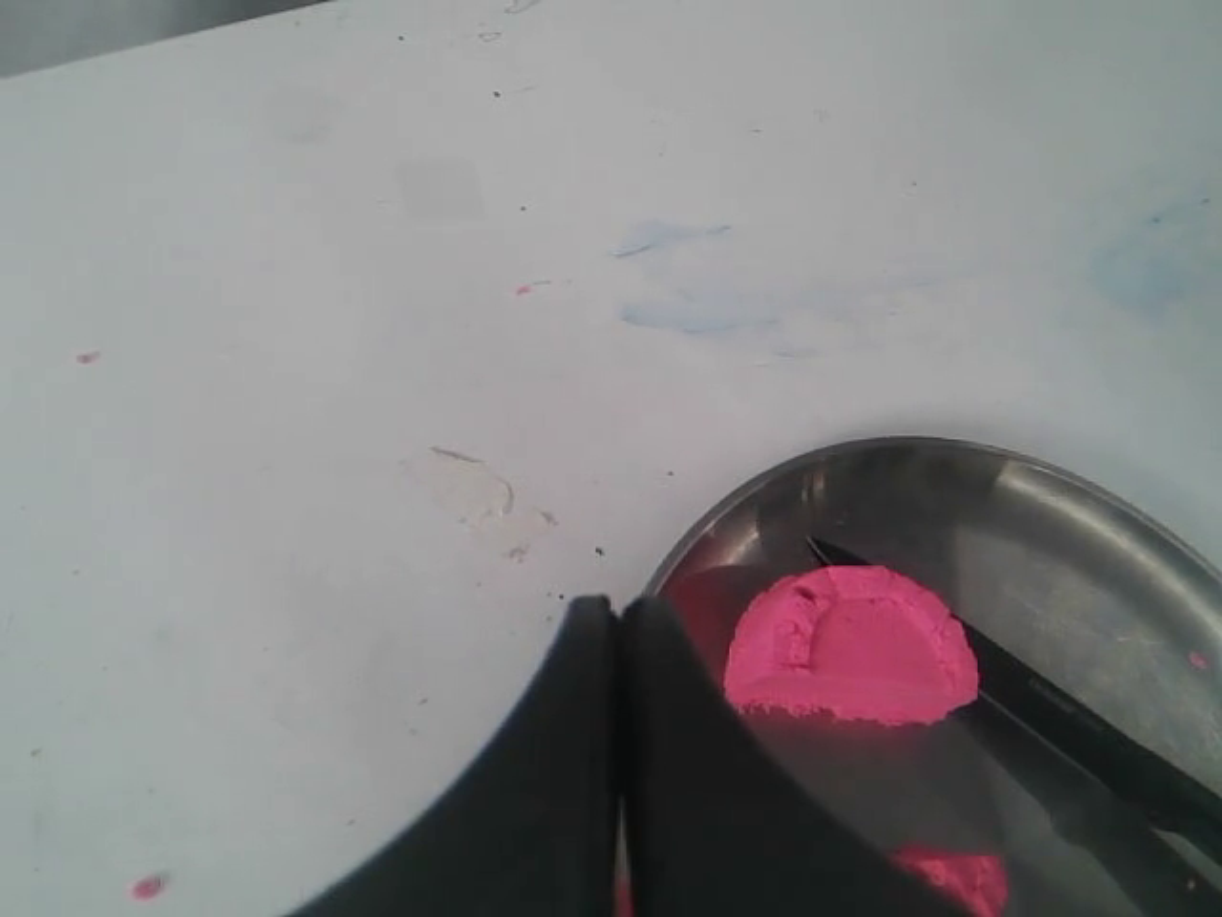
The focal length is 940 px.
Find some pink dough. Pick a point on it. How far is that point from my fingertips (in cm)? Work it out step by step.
Where the fingertips would meet: at (621, 667), depth ≈ 12.0 cm
Pink dough: at (842, 640), depth ≈ 27.6 cm
Forward = object depth - fingertip depth = 27.6 - 12.0 = 15.6 cm
Right of the fingertips ≈ 6.7 cm
Down from the fingertips ≈ 3.4 cm
Distance = √(forward² + right² + down²) = √(15.6² + 6.7² + 3.4²) = 17.3 cm
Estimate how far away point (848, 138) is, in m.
0.443
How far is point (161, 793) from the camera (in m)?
0.245
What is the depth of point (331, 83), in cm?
39.0
